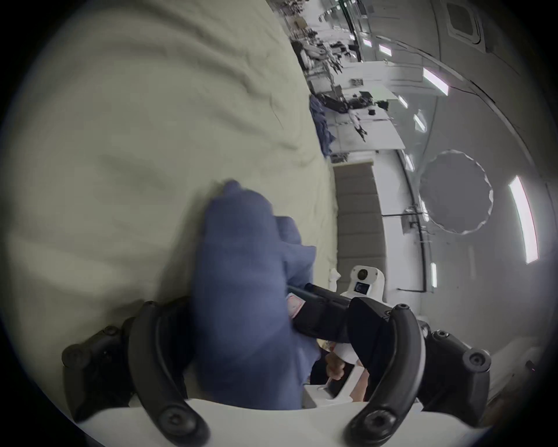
Input: Measure the surface at 369,189 to the surface at 364,149, straight line.
Output: ~190.8cm
Input: Which is farther away in this picture, the surface at 225,139 or the surface at 183,105?
Output: The surface at 225,139 is further.
Input: Say how far the surface at 183,105 is from the surface at 244,131.
Output: Roughly 6.9cm in a straight line.
Input: Of the surface at 160,183 and the surface at 369,189, is the latter farther from the camera?
Output: Yes
Input: How far into the scene is the surface at 213,189, counting from the camera?
Output: It's about 9.9cm away.
